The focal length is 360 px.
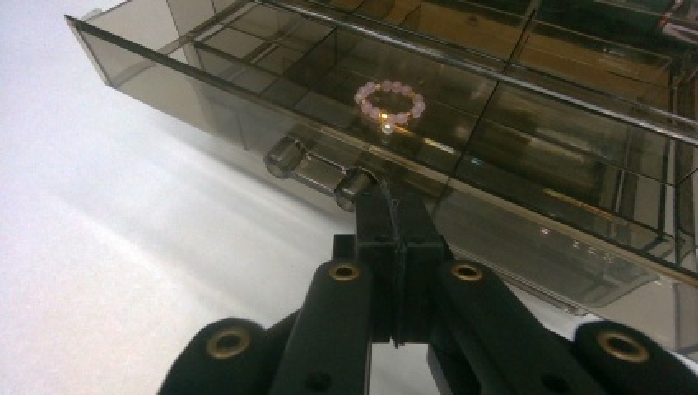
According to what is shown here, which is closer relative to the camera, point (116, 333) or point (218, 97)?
point (218, 97)

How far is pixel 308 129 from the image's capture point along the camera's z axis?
111mm

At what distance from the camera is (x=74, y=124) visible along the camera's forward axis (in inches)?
9.49

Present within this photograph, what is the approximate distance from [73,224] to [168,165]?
0.059 metres

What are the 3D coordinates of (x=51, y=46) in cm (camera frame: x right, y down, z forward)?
(-24.4, -12.4, 29.2)

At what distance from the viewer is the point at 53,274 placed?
17.9cm

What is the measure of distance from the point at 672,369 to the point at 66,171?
0.278 metres

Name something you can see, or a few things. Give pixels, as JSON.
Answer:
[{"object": "bead bracelet", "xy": [390, 102]}]

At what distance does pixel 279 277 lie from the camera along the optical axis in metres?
0.181

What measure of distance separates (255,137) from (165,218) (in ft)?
0.311

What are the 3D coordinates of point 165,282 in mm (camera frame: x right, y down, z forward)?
(-91, 43, 178)

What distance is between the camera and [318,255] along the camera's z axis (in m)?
0.188

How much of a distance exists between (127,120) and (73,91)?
0.059 metres

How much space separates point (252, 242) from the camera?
7.57 inches

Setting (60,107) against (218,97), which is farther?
(60,107)

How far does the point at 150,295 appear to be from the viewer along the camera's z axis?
0.570ft

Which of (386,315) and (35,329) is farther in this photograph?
(35,329)

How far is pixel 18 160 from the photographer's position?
0.726 ft
